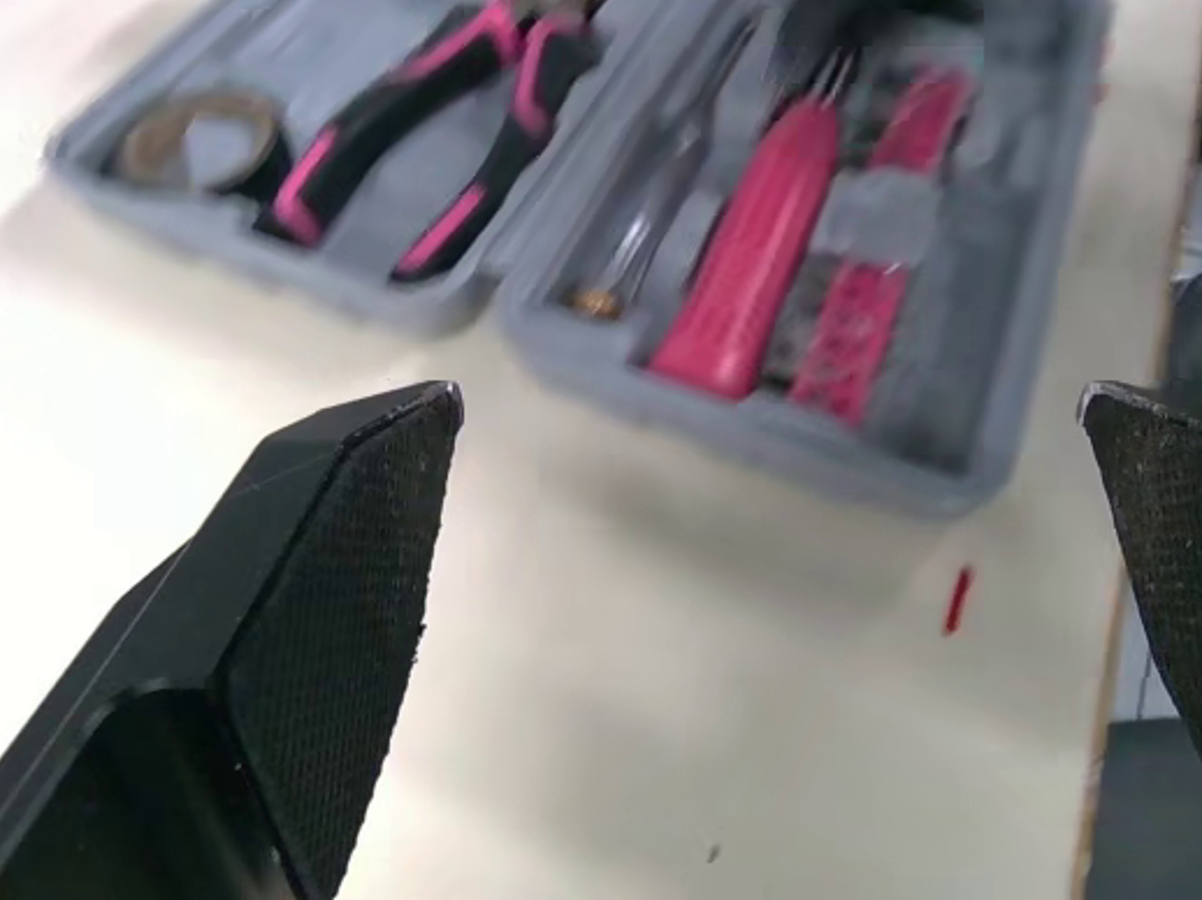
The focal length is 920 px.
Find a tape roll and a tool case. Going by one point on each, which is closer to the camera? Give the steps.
Tape roll: pixel (214, 144), depth ≈ 24.2 cm
Tool case: pixel (312, 12), depth ≈ 27.9 cm
Comparison: 24.2 < 27.9
Answer: tape roll
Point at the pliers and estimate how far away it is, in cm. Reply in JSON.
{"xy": [530, 28], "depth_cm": 27.2}
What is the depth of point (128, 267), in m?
0.227
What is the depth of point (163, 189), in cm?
23.0
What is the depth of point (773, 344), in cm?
21.4
